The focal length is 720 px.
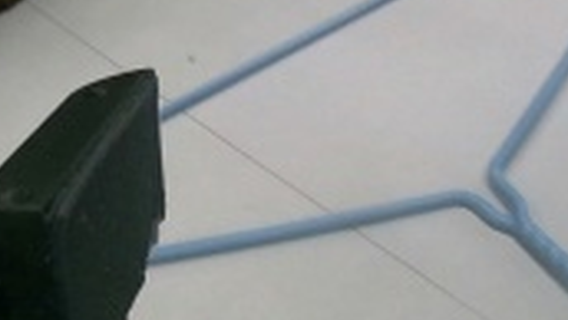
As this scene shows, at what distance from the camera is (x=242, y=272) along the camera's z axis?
227mm

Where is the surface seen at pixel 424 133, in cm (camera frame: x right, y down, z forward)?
(4.8, -0.9, 24.3)

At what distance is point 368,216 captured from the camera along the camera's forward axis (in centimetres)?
22.7

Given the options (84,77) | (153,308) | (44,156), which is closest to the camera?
(44,156)

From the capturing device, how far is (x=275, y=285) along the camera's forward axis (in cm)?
22.1

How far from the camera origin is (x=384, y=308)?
20.8 cm

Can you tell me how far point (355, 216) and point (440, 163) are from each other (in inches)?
1.32

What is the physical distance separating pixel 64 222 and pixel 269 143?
0.620 ft

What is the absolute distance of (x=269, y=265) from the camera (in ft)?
0.741

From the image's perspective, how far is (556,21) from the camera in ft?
0.855

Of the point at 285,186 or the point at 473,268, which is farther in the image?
the point at 285,186

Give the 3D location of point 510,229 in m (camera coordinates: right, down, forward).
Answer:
(0.067, 0.020, 0.211)

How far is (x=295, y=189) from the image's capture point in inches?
9.51

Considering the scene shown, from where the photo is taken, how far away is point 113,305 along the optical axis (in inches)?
3.33

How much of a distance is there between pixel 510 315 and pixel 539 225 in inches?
1.18

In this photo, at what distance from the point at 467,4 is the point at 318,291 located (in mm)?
134

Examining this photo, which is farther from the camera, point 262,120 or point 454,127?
point 262,120

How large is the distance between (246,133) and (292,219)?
0.145ft

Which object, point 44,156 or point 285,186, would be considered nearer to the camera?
point 44,156

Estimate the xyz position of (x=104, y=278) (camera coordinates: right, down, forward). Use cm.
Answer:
(-1.9, 1.3, 8.1)

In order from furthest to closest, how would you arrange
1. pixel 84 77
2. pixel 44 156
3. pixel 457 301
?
pixel 84 77
pixel 457 301
pixel 44 156

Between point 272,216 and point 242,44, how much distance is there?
0.291 ft

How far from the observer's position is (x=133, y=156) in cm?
9.0
